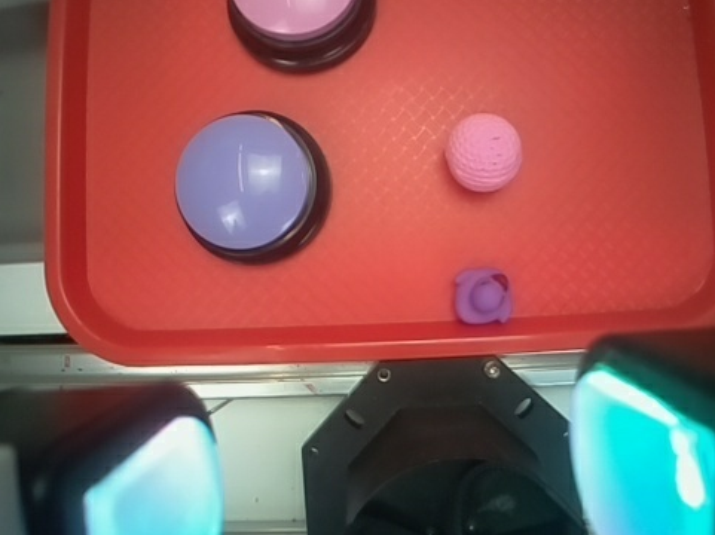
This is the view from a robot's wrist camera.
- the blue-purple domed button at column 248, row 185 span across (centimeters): 7.6
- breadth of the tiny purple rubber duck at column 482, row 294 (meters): 0.032
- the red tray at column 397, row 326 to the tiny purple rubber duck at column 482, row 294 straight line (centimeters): 5.2
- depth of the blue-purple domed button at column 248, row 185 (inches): 10.2
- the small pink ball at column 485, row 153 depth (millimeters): 267
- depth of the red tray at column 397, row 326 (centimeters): 28.3
